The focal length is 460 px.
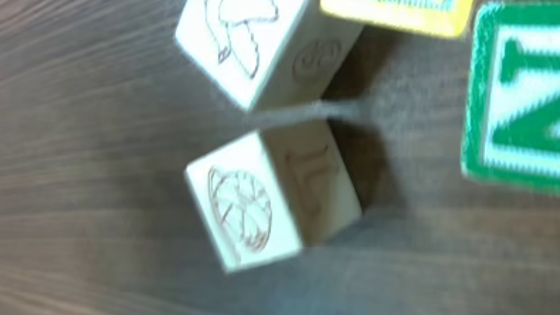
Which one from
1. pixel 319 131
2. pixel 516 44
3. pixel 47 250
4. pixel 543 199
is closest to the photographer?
pixel 516 44

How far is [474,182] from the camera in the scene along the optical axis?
107 mm

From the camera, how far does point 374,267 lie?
12.9cm

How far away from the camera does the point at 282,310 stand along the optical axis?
15.6cm

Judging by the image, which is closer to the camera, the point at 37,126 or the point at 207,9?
the point at 207,9

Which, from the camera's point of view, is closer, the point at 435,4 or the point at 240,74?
the point at 435,4

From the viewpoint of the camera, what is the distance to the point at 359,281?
0.440ft

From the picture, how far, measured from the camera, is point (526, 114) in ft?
0.231

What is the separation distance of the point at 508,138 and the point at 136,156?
14.8 cm

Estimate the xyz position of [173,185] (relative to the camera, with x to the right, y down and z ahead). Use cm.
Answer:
(-3.9, 1.1, 17.8)

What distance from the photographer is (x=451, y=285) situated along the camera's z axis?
0.116m

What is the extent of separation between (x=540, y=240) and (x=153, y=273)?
0.500ft

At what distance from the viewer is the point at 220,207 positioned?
119mm

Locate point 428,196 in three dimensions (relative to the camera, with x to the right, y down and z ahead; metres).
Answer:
(0.039, 0.010, 0.115)

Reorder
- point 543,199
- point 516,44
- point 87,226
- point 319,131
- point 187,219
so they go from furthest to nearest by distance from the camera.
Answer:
1. point 87,226
2. point 187,219
3. point 319,131
4. point 543,199
5. point 516,44

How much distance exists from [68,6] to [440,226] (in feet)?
0.543

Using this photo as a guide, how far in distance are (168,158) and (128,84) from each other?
3.2 cm

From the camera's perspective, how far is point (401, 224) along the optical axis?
12.2 cm

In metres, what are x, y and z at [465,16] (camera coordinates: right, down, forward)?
(0.031, -0.023, 0.074)

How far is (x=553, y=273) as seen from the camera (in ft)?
0.325

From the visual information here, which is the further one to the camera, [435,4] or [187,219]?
[187,219]

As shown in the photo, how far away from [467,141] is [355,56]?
51mm

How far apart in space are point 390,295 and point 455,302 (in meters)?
0.019
